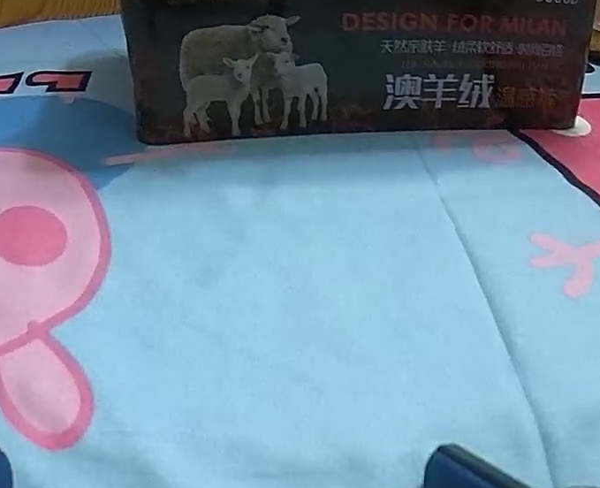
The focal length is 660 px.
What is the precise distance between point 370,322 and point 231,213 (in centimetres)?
6.7

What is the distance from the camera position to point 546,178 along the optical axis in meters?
0.25

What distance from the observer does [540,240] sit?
0.722 ft

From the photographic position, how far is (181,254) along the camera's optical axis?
0.21 m

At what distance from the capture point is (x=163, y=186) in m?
0.24

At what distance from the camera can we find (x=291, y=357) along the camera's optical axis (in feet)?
0.58

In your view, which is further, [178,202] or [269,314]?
[178,202]

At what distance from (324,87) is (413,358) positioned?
12.7 centimetres

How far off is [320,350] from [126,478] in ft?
0.21

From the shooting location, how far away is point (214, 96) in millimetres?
255

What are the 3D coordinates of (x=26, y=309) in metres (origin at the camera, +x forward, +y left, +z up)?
(0.187, 0.083, -0.019)

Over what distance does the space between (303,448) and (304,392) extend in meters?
0.02

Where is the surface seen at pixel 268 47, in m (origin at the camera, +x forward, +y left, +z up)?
(0.247, 0.011, 0.076)

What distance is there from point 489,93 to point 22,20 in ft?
1.10

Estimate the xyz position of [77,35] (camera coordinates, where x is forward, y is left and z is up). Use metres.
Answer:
(0.377, 0.134, 0.131)

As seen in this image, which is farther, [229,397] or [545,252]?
[545,252]

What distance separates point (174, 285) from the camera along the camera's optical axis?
0.20 metres

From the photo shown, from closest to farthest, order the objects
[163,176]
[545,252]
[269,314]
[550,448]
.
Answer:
[550,448], [269,314], [545,252], [163,176]

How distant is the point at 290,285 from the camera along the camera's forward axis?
19.9 cm

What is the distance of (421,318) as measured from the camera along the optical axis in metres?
0.19

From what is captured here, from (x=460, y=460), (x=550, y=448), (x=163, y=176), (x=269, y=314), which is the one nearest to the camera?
(x=460, y=460)

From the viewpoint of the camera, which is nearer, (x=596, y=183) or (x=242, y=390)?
(x=242, y=390)

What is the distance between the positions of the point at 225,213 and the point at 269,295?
0.143 ft
